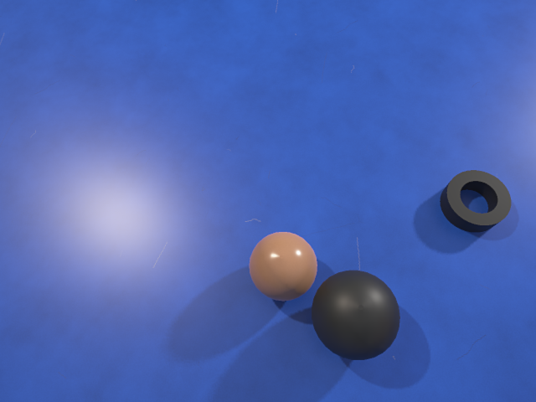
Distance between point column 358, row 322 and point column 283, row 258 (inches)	2.8 inches
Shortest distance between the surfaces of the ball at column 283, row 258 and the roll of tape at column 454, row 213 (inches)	5.2 inches
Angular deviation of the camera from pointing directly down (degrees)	24°
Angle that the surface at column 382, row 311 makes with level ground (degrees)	27°
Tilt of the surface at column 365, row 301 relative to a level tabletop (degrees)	10°
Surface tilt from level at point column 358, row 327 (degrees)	23°
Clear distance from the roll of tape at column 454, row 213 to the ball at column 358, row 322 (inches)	3.9 inches
